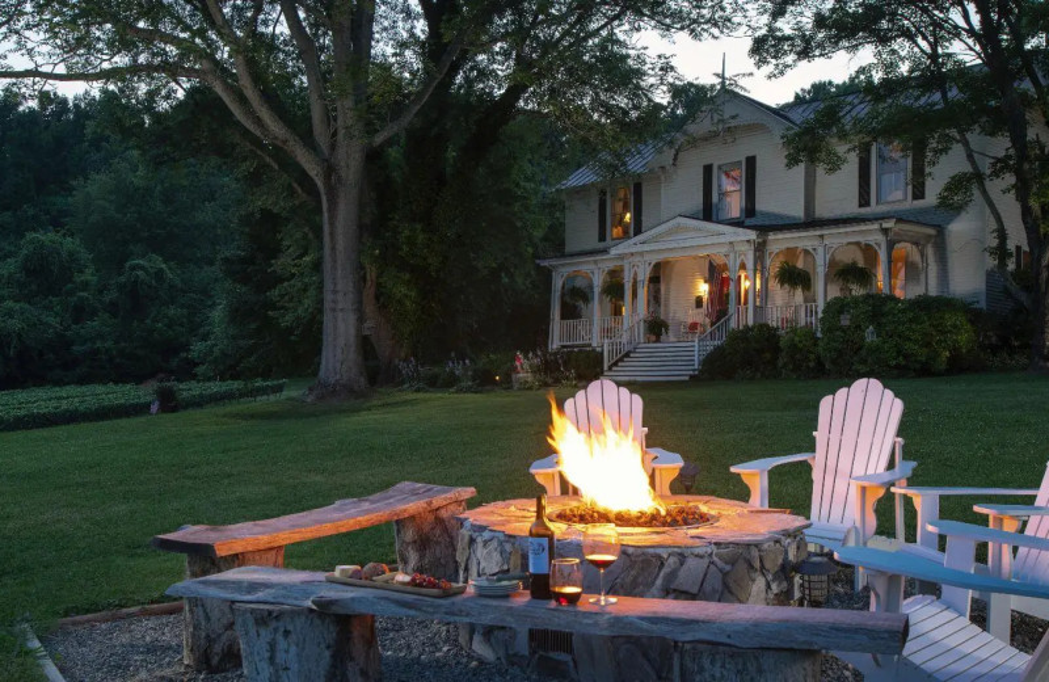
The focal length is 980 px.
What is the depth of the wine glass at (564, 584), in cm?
337.7
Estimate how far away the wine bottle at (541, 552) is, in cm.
332.4
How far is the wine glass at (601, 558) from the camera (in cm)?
399.6
